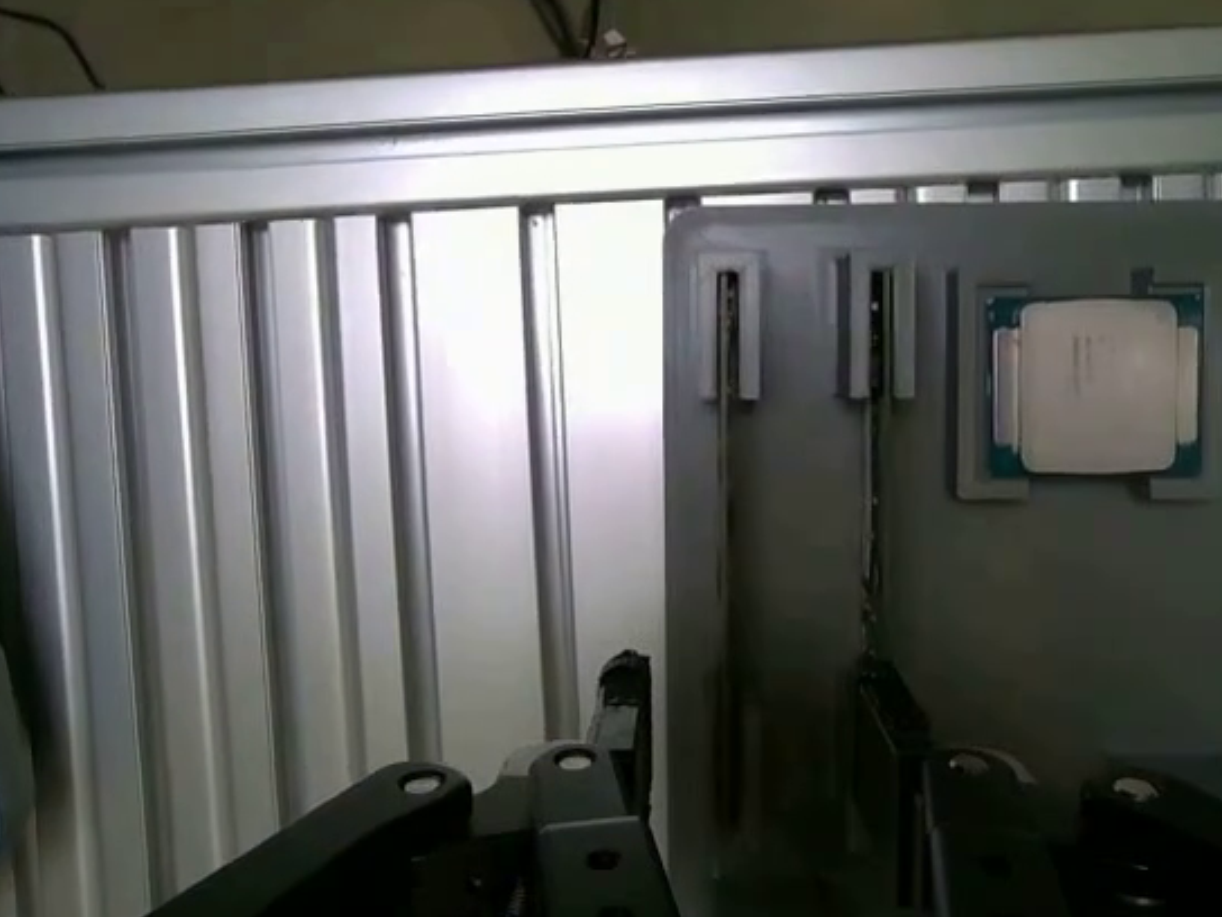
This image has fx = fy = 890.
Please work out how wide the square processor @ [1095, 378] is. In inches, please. 2.0
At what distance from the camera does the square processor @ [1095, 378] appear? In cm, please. 21.1
